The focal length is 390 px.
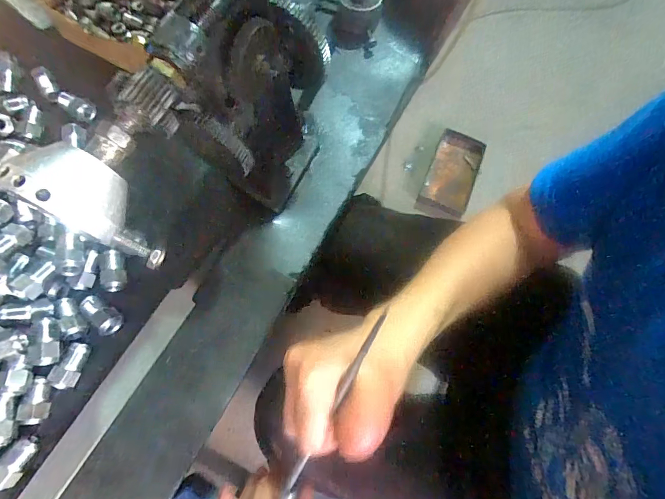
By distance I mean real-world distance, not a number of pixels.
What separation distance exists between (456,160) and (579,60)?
603mm

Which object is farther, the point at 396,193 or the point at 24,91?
the point at 396,193

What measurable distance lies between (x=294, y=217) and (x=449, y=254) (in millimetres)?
146

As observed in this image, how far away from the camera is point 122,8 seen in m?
0.393

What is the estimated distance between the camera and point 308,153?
1.213 ft

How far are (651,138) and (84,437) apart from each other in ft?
1.477

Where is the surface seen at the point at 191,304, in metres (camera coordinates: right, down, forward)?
(-0.117, 0.045, 0.322)

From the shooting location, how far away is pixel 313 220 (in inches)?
13.98

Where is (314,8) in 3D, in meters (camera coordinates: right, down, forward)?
(-0.020, -0.264, 0.427)

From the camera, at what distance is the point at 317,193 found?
365 millimetres

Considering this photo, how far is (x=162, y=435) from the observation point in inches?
11.82

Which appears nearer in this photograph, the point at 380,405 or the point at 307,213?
the point at 380,405

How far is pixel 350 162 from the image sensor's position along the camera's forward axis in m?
0.379

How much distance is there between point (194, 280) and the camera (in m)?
0.329

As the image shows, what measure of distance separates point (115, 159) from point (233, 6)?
0.379 ft

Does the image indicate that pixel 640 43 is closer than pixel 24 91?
No

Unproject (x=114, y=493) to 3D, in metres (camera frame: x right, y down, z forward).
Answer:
(-0.162, 0.181, 0.289)

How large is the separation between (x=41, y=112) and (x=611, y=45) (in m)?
1.578

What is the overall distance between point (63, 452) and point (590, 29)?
1.584 m

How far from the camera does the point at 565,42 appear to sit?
3.922ft

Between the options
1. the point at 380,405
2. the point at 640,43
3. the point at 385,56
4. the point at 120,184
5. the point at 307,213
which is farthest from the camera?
the point at 640,43

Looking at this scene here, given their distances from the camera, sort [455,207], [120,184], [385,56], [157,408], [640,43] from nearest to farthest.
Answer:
1. [120,184]
2. [157,408]
3. [385,56]
4. [455,207]
5. [640,43]

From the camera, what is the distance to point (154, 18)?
0.392 meters
